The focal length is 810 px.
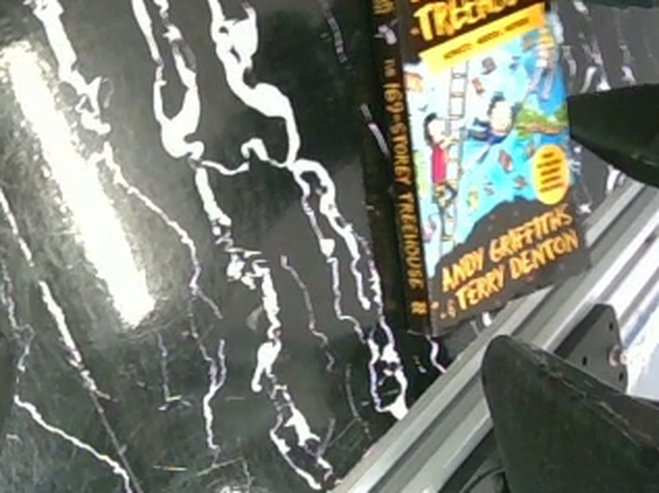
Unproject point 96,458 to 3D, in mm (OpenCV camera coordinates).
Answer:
(-82, 75, 280)

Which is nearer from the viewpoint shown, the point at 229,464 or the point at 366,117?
the point at 229,464

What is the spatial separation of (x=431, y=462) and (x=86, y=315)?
22.1cm

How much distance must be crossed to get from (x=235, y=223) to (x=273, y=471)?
0.108 m

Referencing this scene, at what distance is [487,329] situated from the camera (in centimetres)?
46.0

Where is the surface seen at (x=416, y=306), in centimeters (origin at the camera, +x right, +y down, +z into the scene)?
(4.2, 2.9, 39.8)

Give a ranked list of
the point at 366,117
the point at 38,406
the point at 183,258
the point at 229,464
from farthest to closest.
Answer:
the point at 366,117 → the point at 229,464 → the point at 183,258 → the point at 38,406

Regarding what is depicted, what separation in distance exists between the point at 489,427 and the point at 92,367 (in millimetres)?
259

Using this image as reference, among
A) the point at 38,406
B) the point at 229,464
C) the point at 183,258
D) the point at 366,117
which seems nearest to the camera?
the point at 38,406

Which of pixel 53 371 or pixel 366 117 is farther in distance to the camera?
pixel 366 117

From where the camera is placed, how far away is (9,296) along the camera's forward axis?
0.254m

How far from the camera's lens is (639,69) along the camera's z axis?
0.585m

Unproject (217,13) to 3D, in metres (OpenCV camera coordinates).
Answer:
(-0.044, -0.090, 0.311)

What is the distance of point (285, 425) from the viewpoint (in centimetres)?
34.7

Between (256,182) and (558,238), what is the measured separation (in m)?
0.203

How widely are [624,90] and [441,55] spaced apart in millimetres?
137

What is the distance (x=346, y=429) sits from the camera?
1.233 feet

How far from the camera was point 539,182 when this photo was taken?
447 mm

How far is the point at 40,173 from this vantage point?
260mm

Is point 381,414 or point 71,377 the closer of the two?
point 71,377

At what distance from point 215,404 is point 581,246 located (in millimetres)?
251

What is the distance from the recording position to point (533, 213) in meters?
0.445

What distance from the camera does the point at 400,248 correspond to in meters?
0.395
